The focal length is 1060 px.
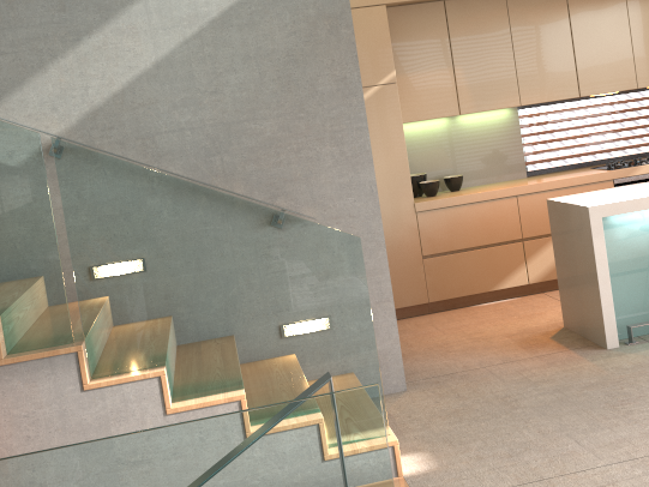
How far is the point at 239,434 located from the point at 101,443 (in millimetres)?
335

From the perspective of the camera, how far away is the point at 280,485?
2.79 metres

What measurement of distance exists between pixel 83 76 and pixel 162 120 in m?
0.49

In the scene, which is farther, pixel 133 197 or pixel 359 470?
pixel 133 197

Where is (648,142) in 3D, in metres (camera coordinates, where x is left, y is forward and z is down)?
(-2.93, 9.34, -0.91)

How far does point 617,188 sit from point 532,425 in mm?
2413

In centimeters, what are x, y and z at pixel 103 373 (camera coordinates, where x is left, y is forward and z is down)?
(96, 483, 56)

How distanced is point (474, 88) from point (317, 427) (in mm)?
6144

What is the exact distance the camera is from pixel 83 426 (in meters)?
4.76

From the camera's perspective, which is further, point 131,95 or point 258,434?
point 131,95

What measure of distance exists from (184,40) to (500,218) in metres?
3.42

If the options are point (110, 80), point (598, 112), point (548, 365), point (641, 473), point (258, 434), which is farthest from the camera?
point (598, 112)

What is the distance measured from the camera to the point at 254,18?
605 centimetres

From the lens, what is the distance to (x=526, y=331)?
24.1ft

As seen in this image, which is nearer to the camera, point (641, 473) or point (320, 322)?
point (641, 473)

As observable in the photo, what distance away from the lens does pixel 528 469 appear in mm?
4748

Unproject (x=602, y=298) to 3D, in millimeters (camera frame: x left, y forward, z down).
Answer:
(-1721, 6473, 342)

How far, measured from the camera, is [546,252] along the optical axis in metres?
8.52

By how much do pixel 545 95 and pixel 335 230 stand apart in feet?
14.1

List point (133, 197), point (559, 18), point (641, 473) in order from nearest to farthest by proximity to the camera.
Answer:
point (641, 473)
point (133, 197)
point (559, 18)

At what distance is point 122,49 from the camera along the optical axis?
5.99 m

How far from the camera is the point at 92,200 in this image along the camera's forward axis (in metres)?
4.75

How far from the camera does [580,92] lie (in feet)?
28.4
